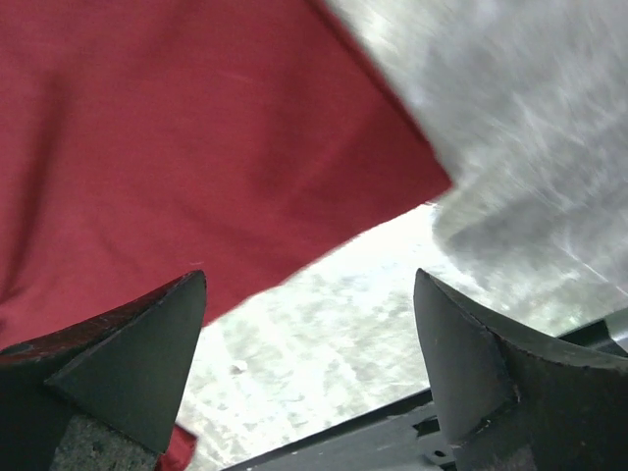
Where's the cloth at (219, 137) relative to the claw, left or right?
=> left
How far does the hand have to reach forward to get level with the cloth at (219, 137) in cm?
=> 5.7
